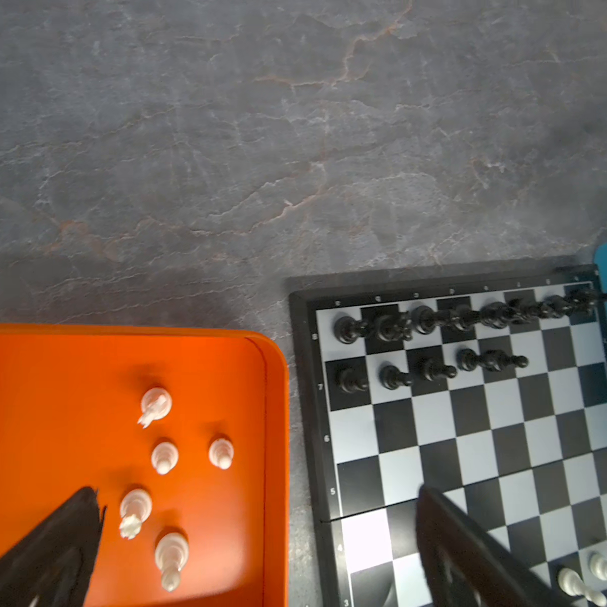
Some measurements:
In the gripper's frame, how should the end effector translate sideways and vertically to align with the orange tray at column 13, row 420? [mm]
141 mm to the left, 55 mm down
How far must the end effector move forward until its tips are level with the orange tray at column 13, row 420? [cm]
9.0 cm
